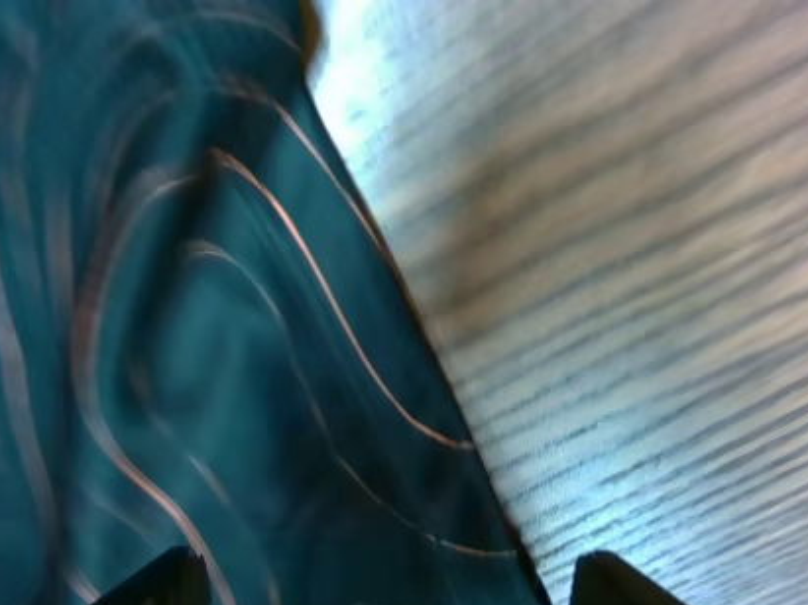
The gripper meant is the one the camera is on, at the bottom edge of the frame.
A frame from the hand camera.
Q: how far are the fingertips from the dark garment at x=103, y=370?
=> Approx. 3.4 in
